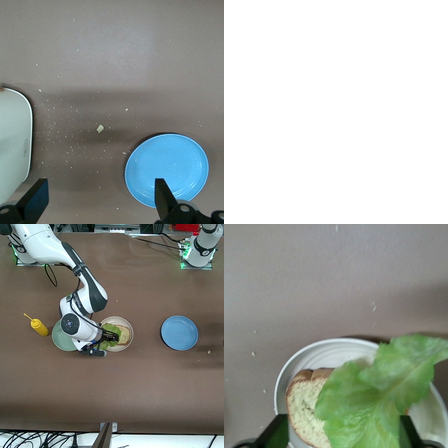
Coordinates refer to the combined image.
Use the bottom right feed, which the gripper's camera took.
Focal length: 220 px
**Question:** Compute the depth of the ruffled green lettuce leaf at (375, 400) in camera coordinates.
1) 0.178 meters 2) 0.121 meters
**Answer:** 1

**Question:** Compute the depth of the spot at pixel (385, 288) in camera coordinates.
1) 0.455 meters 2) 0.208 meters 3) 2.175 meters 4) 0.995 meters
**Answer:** 2

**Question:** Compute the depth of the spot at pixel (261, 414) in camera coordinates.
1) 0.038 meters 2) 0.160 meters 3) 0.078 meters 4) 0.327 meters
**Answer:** 4

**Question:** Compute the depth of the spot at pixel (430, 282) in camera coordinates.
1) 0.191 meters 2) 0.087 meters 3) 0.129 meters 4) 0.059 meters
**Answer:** 1

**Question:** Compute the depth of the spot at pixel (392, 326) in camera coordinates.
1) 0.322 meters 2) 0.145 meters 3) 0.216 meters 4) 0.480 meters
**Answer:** 3

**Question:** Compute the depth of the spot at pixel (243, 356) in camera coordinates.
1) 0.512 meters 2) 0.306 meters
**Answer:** 2

